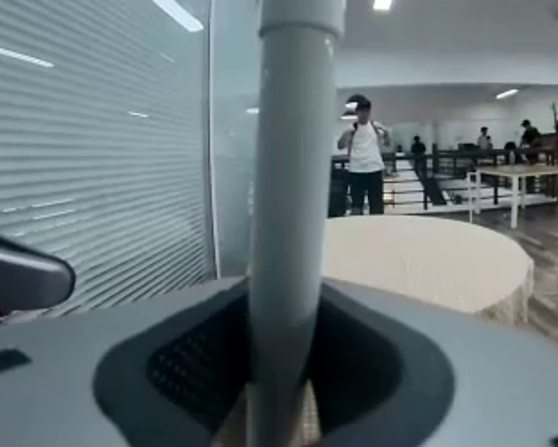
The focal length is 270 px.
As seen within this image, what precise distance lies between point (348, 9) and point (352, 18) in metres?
0.158

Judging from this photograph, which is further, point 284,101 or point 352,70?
point 352,70

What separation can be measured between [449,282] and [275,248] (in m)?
0.762

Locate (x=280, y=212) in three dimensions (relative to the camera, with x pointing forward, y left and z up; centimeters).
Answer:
(7.4, 0.0, 0.3)

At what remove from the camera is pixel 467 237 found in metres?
0.950

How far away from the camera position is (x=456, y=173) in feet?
13.844

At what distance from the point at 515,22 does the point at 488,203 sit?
3.123m

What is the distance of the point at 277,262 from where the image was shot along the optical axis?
0.079m

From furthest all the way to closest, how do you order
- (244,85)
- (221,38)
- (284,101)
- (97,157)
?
(244,85) → (221,38) → (97,157) → (284,101)

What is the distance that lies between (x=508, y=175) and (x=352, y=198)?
2.076 metres

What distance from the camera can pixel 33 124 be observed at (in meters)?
0.376

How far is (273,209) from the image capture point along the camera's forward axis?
0.075 metres

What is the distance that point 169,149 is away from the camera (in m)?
0.822

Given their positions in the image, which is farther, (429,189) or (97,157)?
(429,189)

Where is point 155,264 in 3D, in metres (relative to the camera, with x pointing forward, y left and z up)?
(0.815, 0.373, -0.138)

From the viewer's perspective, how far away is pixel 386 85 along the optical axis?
12.046 feet

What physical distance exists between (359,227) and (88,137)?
3.637 ft

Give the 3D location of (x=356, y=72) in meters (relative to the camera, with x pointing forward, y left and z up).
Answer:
(3.696, -1.241, 2.309)

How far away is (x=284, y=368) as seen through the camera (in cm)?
9.7

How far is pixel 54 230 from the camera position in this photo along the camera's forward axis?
466 millimetres

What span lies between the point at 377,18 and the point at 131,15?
431.3 cm

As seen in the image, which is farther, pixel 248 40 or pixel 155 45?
pixel 248 40

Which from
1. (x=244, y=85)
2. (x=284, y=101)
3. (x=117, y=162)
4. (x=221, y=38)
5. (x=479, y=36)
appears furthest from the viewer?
(x=479, y=36)
